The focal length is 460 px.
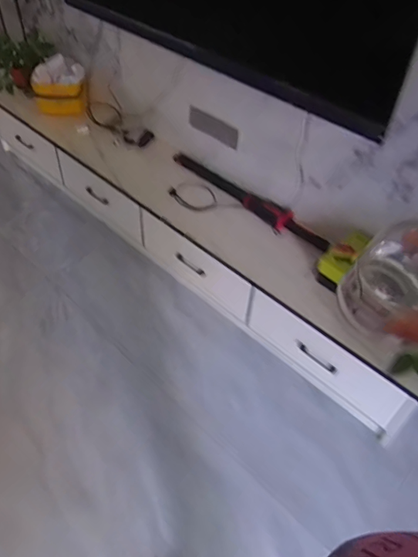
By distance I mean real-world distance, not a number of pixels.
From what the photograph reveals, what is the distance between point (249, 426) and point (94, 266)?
0.976 meters

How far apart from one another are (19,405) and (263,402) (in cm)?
85.2

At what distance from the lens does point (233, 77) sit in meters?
1.422

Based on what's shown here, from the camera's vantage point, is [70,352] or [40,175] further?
[40,175]

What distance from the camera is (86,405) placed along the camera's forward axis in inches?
60.48

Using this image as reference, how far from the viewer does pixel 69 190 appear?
6.937 feet

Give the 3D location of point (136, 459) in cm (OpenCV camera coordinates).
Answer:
(-22.4, 55.9, 143.7)

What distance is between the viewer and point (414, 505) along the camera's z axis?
1394mm

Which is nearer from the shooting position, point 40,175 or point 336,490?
point 336,490

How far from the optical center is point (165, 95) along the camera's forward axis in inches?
70.34

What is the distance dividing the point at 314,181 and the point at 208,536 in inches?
44.26

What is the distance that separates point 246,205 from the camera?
1684mm

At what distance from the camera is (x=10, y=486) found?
1429 mm

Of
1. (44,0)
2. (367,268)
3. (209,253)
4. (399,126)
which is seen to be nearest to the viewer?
(367,268)

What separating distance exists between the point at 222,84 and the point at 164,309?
33.43 inches

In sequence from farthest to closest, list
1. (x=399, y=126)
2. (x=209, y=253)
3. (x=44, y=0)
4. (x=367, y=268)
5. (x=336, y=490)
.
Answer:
(x=44, y=0) > (x=209, y=253) > (x=336, y=490) > (x=399, y=126) > (x=367, y=268)

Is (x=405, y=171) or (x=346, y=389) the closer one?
(x=405, y=171)

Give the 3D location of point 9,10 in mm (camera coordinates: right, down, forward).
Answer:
(-1021, -1375, 2294)

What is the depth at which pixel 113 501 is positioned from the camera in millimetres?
1369

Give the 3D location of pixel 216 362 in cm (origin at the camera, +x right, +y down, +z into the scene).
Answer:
(2.8, 29.8, 164.6)

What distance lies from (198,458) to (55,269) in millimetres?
1065

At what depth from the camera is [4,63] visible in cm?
211.6

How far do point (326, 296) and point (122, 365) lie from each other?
740mm
